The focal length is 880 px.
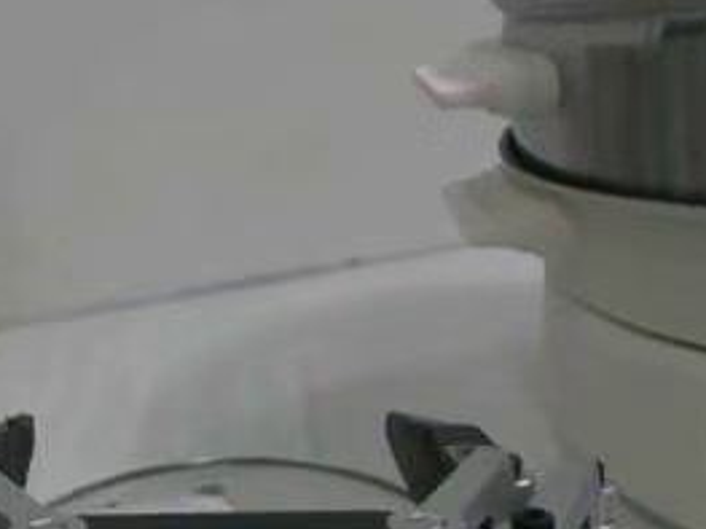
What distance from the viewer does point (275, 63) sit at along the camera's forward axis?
2.264ft

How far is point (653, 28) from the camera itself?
1.008 feet

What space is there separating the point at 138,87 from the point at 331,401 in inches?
12.12

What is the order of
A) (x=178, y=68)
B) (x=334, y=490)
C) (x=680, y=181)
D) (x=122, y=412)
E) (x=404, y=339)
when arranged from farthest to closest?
(x=178, y=68)
(x=404, y=339)
(x=122, y=412)
(x=334, y=490)
(x=680, y=181)

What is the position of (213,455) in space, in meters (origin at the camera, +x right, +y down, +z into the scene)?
(-0.079, 0.106, 0.493)

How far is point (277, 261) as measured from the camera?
0.744 metres

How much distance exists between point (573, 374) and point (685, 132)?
0.130 metres

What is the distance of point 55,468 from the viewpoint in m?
0.498

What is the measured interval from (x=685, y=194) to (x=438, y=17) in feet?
1.341

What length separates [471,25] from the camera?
2.290 ft

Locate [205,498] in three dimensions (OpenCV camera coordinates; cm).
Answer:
(-7.7, 12.0, 45.2)

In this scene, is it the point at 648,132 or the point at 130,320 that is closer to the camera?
the point at 648,132

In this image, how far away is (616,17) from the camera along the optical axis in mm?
318

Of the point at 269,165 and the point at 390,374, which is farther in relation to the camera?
the point at 269,165

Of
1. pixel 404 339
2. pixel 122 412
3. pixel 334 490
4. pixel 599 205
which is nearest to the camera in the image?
pixel 599 205

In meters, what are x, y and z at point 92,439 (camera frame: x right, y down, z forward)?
(-0.160, 0.108, 0.527)

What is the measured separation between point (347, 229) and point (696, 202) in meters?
0.439

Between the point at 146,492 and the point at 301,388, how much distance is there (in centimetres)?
13.2

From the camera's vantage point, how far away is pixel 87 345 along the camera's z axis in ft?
2.192

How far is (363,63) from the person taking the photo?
698 millimetres

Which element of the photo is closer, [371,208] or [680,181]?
[680,181]

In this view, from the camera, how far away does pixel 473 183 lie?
42.6 centimetres

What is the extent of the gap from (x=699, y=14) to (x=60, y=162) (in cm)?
52.8
